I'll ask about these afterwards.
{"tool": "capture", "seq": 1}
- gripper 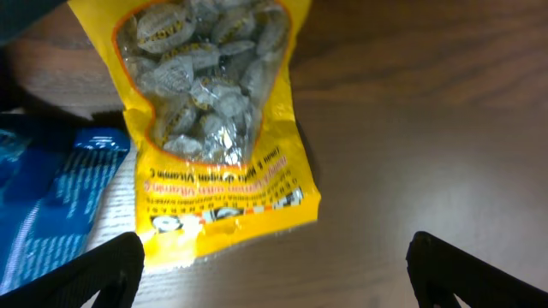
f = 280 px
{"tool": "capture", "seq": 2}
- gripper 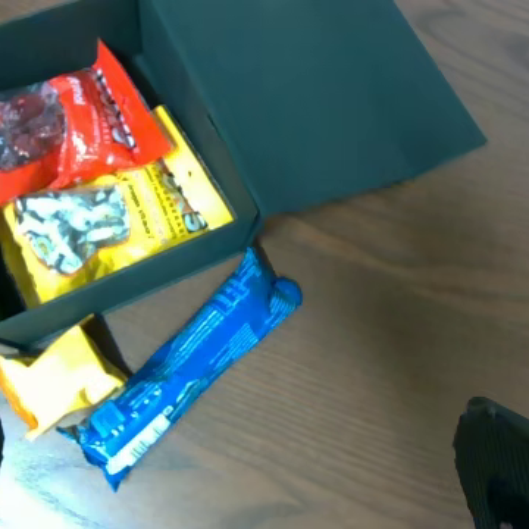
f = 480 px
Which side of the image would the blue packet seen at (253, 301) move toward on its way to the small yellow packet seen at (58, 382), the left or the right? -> left
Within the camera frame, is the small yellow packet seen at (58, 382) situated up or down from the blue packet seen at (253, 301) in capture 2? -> down
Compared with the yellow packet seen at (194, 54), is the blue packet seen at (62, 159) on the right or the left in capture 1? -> left
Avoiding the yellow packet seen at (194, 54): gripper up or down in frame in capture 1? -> down
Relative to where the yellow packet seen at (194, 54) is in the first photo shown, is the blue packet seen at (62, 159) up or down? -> down
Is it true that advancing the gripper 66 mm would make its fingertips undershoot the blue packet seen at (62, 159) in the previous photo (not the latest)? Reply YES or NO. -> NO
